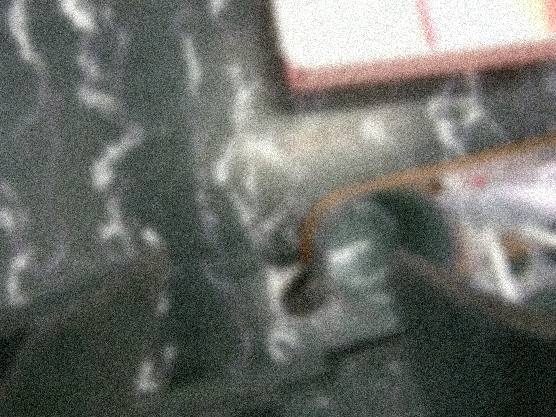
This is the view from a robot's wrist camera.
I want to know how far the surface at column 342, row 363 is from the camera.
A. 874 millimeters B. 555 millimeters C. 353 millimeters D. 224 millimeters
C.
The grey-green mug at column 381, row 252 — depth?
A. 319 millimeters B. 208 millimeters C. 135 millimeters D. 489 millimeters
A.
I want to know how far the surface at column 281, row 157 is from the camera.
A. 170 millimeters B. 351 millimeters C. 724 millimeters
B.
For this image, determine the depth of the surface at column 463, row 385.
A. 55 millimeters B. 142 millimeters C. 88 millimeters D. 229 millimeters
C.
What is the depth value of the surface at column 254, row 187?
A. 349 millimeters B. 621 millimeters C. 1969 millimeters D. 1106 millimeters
A.
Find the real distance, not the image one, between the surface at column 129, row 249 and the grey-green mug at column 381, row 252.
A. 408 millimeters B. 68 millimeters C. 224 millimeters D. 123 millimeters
C.
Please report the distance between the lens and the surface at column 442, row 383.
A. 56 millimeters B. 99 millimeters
B.
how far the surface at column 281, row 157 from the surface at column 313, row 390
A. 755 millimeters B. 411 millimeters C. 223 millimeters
C.
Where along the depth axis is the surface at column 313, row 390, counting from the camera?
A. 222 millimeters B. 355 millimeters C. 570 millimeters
B.
